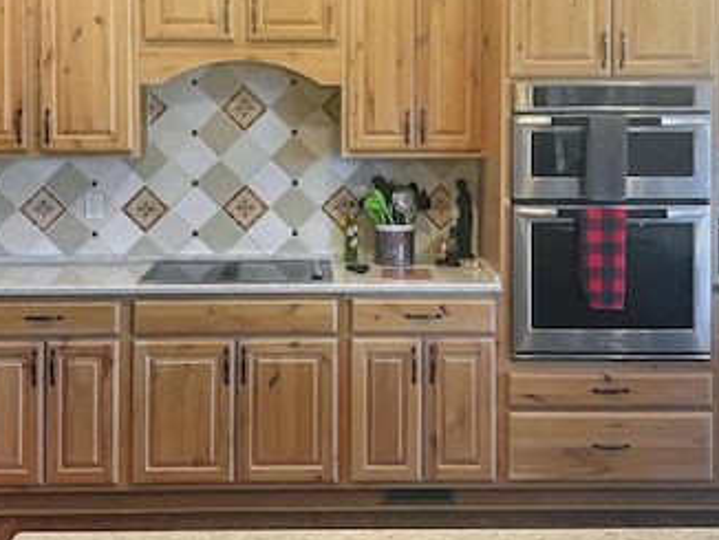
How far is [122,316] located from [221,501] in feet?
2.65

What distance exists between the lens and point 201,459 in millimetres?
3913

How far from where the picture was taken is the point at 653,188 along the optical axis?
3854 mm

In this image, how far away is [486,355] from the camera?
3.92 metres

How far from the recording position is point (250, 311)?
386cm

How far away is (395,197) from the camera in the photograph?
14.3 feet

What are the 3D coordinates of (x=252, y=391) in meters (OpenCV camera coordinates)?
(-0.40, 0.45, 3.88)

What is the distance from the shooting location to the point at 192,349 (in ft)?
12.7

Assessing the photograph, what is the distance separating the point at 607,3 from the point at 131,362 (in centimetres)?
223

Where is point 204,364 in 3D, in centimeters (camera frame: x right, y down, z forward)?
(-58, 35, 387)

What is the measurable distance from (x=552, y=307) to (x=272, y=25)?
154 cm

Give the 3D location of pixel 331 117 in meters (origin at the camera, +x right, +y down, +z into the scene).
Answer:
(-0.12, -0.65, 4.41)

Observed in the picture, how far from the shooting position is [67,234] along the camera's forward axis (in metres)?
4.39

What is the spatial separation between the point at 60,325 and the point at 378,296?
1.18 metres

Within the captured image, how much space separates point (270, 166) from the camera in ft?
14.5

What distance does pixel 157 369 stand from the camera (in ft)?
12.7

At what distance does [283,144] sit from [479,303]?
3.73 feet

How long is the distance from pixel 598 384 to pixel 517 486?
49 centimetres
